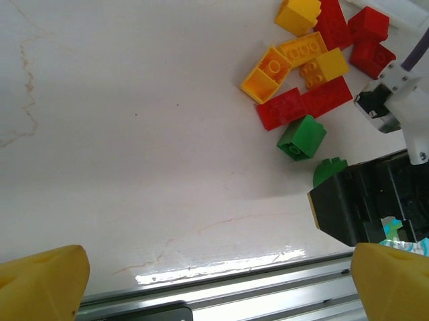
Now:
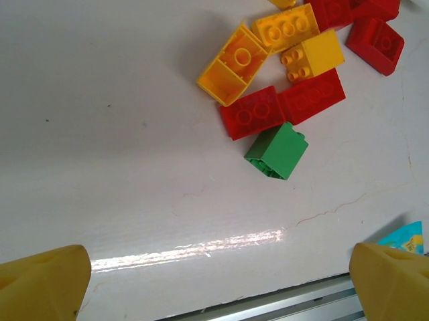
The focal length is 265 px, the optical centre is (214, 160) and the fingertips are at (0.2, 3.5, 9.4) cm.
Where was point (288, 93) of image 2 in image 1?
[308, 95]
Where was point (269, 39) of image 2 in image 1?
[291, 57]
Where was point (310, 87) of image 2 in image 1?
[324, 90]
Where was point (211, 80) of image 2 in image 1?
[251, 85]
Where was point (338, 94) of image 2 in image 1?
[347, 95]
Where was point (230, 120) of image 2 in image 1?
[265, 115]
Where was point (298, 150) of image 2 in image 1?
[319, 135]
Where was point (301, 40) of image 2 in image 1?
[314, 56]
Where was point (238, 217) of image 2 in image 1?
[274, 193]
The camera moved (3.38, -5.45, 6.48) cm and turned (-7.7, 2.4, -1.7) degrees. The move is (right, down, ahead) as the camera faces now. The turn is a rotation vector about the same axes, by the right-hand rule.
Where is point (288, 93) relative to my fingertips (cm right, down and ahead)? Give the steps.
Match in image 1: (308, 95)
Lens distortion: small
Corrected for the turn = (308, 95) rotated by (7.7, -2.4, 1.7) degrees = (302, 60)
Disparity in y = 60 − 93 = -33 px
Pixels from centre = 60 − 160 = -100 px
Depth = (focal length × move down − pixels from centre × move ahead) / disparity = (265 × (-5.45) − (-100) × 6.48) / (-33) = (-1444.25 − (-648)) / (-33) = -796.25 / (-33) = 24.1 cm
Right of the camera = (x − centre x) × depth / focal length = (288 − 214) × 24.1 / 265 = 6.7 cm
Down from the camera = (y − centre y) × depth / focal length = (93 − 160) × 24.1 / 265 = -6.1 cm
From the fingertips = (right, down, depth) − fingertips = (6.7, -6.1, 24.1) − (0.2, 3.5, 9.4) = (6.5, -9.6, 14.7) cm
If I closed now, would that point be between the fingertips? no
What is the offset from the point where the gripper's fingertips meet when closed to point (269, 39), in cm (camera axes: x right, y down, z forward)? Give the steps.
Match in image 1: (291, 57)
Lens distortion: small
Corrected for the turn = (291, 57) rotated by (7.7, -2.4, 1.7) degrees = (287, 17)
Disparity in y = 17 − 39 = -22 px
Pixels from centre = 17 − 160 = -143 px
Depth = (focal length × move down − pixels from centre × move ahead) / disparity = (265 × (-5.45) − (-143) × 6.48) / (-22) = (-1444.25 − (-926.64)) / (-22) = -517.61 / (-22) = 23.5 cm
Right of the camera ≈ 4.9 cm
Down from the camera ≈ -10.9 cm
From the fingertips = (right, down, depth) − fingertips = (4.9, -10.9, 23.5) − (0.2, 3.5, 9.4) = (4.7, -14.4, 14.1) cm
If I closed now, would that point be between the fingertips? no
